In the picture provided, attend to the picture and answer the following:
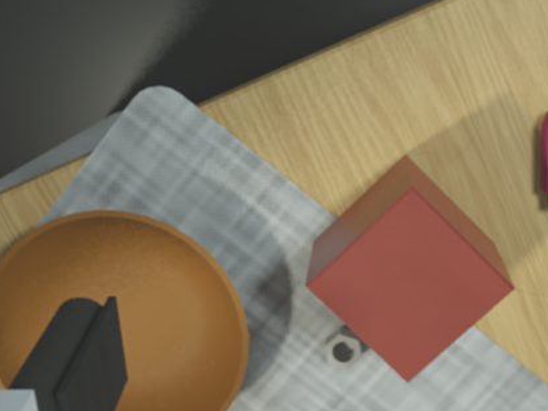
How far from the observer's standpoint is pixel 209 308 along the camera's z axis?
40.2 cm

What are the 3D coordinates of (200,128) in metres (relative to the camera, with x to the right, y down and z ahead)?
(-0.033, -0.035, 0.386)

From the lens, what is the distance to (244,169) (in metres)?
0.39

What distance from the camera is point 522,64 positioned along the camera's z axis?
0.36 metres

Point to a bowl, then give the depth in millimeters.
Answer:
(157, 316), 409 millimeters

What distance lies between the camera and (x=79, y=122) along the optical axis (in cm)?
107.8

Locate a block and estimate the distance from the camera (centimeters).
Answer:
(407, 270), 33.2 centimeters

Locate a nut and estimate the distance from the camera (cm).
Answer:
(343,358), 40.5 cm

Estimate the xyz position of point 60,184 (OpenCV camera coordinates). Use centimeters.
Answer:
(-9.9, -1.0, 40.1)

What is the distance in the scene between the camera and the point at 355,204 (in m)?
0.38

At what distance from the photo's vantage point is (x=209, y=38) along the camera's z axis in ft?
3.38

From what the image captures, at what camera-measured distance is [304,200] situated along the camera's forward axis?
390 mm

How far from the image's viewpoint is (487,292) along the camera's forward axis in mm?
331
